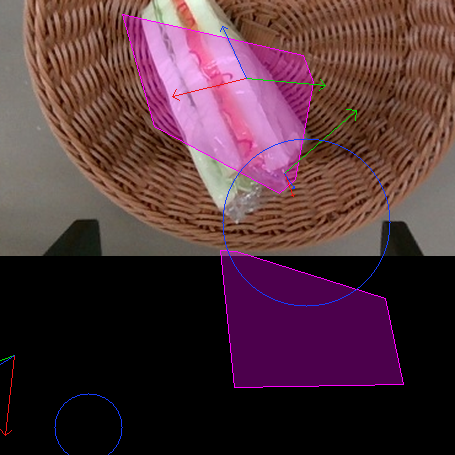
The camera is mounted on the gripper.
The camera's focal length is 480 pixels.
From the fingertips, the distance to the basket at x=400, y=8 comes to 22 centimeters.
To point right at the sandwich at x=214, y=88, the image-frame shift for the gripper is up.
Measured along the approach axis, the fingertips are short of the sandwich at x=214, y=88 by 12 centimeters.
